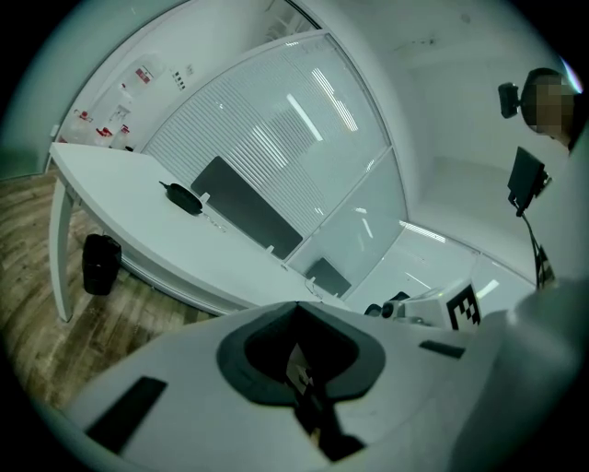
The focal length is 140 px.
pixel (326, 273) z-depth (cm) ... 131.7
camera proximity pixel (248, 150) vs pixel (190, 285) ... pixel (190, 285)
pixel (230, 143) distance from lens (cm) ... 63.5
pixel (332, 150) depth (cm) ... 91.3
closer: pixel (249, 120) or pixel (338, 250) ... pixel (249, 120)
